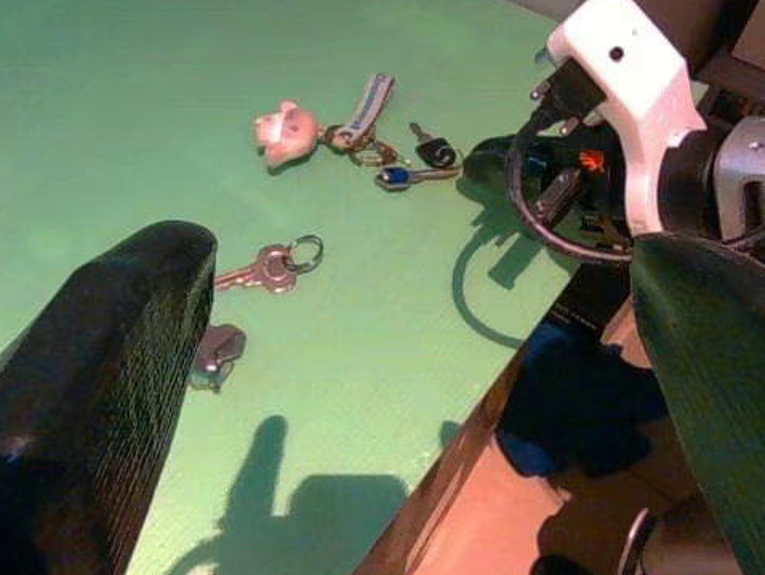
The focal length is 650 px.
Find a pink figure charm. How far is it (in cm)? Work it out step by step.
Position in the image: (287, 132)
Edges: (258, 145), (314, 117)
Span in the image = √((314 − 258)² + (145 − 117)²) = 63 px
Physical span ≈ 3.7 cm
Distance from the camera = focal length × physical span / span in the image = 650 × 3.7 / 63 = 38.2 cm
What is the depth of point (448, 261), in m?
0.348
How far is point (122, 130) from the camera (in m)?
0.402
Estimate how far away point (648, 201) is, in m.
0.263
